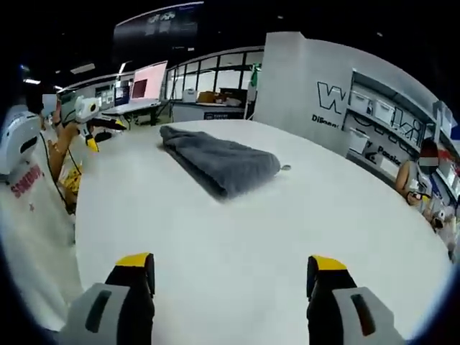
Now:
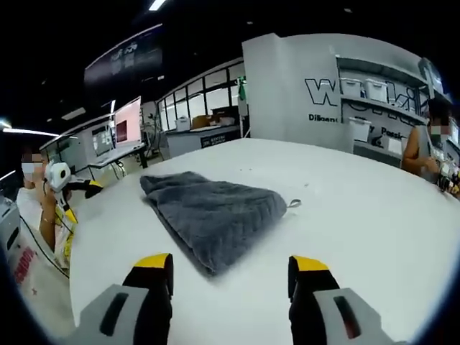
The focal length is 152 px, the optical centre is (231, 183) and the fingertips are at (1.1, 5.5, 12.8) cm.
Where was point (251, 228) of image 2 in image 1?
[256, 170]
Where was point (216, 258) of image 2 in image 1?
[229, 182]
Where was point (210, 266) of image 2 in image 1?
[225, 187]
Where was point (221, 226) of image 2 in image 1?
[233, 165]
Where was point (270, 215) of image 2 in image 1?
[269, 168]
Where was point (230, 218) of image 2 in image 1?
[240, 162]
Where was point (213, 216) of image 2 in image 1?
[227, 159]
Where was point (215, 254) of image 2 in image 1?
[229, 180]
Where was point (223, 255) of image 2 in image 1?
[234, 182]
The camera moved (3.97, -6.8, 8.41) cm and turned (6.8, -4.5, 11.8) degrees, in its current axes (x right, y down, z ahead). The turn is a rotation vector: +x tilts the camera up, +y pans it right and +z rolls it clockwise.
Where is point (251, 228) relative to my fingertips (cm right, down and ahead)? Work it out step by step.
In image 1: (256, 170)
Lens distortion: small
With the camera's turn undone = (256, 170) rotated by (-6.8, 4.5, -11.8) degrees = (267, 182)
Disparity in y = 182 - 228 = -46 px
Pixels from centre = 182 - 183 = -1 px
Depth = (focal length × move down - pixels from centre × move ahead) / disparity = (152 × (-6.8) - (-1) × 8.41) / (-46) = (-1033.6 - (-8.41)) / (-46) = -1025.19 / (-46) = 22.3 cm
Right of the camera ≈ 3.1 cm
Down from the camera ≈ 6.8 cm
Offset = (right, down, depth) - fingertips = (3.1, 6.8, 22.3) - (1.1, 5.5, 12.8) = (2.0, 1.3, 9.5) cm
If I closed now, would that point be between the fingertips? no
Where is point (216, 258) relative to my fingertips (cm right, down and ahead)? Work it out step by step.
In image 1: (229, 182)
Lens distortion: too large to triangulate
Estimated depth ≈ 18.0 cm
Right of the camera ≈ -1.9 cm
Down from the camera ≈ 9.7 cm
Offset = (right, down, depth) - fingertips = (-1.9, 9.7, 18.0) - (1.1, 5.5, 12.8) = (-3.0, 4.2, 5.2) cm
If I closed now, would that point be between the fingertips? no
